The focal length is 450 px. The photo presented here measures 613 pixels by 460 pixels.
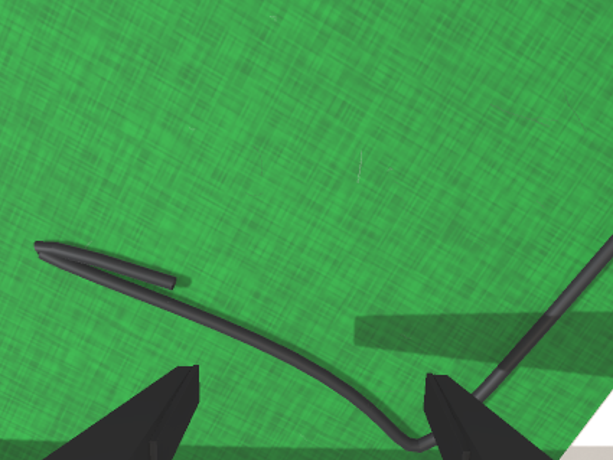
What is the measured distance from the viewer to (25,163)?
6.61 inches

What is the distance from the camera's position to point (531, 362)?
0.175m

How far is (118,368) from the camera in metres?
0.182

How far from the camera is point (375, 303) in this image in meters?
0.173

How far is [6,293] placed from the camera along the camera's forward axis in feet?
0.584

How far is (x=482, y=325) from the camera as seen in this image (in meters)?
0.173

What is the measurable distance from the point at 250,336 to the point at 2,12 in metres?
0.144

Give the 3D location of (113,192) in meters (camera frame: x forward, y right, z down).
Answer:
(0.169, -0.071, -0.014)

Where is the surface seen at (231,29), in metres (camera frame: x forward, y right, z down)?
(0.156, -0.026, -0.069)

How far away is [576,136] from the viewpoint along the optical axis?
158 millimetres

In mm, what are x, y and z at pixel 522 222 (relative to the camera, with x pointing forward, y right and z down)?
(165, 81, -3)

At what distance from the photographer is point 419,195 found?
16.4 centimetres

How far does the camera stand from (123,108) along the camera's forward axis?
16.3cm
